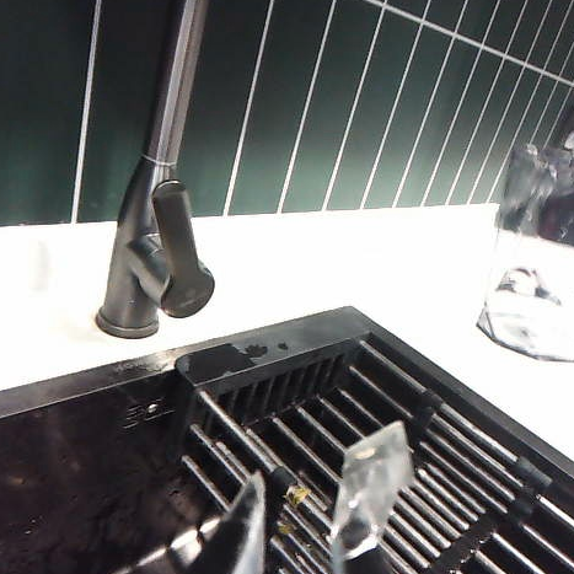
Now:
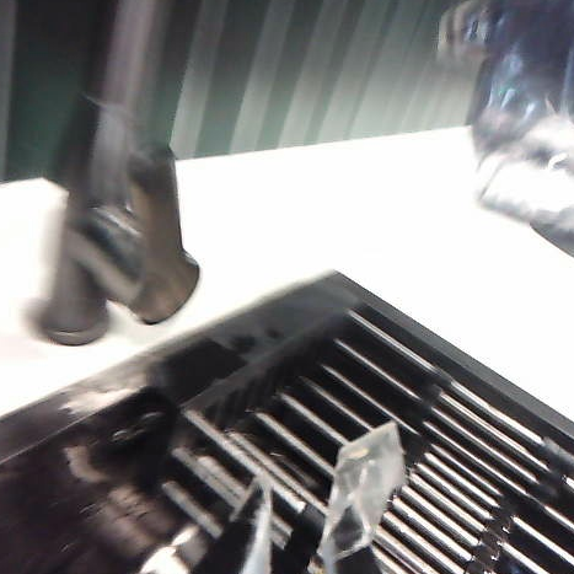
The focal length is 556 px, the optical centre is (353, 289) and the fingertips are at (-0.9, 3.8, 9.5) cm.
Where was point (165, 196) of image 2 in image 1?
[179, 217]
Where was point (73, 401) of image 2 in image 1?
[113, 372]
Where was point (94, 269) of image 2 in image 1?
[139, 277]
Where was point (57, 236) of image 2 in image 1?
[119, 255]
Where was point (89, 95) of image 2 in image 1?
[147, 155]
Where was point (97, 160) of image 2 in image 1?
[149, 200]
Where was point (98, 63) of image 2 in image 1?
[152, 132]
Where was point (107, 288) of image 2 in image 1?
[148, 292]
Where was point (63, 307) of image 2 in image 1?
[119, 308]
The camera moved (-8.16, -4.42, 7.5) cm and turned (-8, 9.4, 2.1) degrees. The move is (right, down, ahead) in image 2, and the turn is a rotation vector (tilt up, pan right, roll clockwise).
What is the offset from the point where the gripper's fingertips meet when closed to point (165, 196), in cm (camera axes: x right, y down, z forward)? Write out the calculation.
Match in image 1: (179, 217)
Lens distortion: small
Corrected for the turn = (179, 217) rotated by (8, -9.4, -2.1) degrees = (61, 137)
Parallax in x = 61 - 165 = -104 px
Pixels from centre = 61 - 353 = -292 px
Depth = (focal length * move right - pixels from centre * move ahead) / parallax = (556 * (-8.16) - (-292) * 7.5) / (-104) = (-4536.96 - (-2190)) / (-104) = -2346.96 / (-104) = 22.6 cm
Right of the camera = (x - centre x) * depth / focal length = (165 - 353) * 22.6 / 556 = -7.6 cm
Down from the camera = (y - centre y) * depth / focal length = (196 - 289) * 22.6 / 556 = -3.8 cm
Offset = (right, down, depth) - fingertips = (-7.6, -3.8, 22.6) - (-0.9, 3.8, 9.5) = (-6.7, -7.6, 13.1) cm
Would closing now pinch that exact spot? no
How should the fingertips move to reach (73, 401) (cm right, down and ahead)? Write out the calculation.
Match in image 1: (113, 372)
Lens distortion: small
Corrected for the turn = (113, 372) rotated by (8, -9.4, -2.1) degrees = (2, 309)
Parallax in y = 309 - 401 = -92 px
Pixels from centre = 309 - 289 = 20 px
Depth = (focal length * move down - pixels from centre * move ahead) / parallax = (556 * (-4.42) - 20 * 7.5) / (-92) = (-2457.52 - 150) / (-92) = -2607.52 / (-92) = 28.3 cm
Right of the camera = (x - centre x) * depth / focal length = (73 - 353) * 28.3 / 556 = -14.3 cm
Down from the camera = (y - centre y) * depth / focal length = (401 - 289) * 28.3 / 556 = 5.7 cm
Offset = (right, down, depth) - fingertips = (-14.3, 5.7, 28.3) - (-0.9, 3.8, 9.5) = (-13.4, 1.9, 18.8) cm
Would closing now pinch that exact spot? no
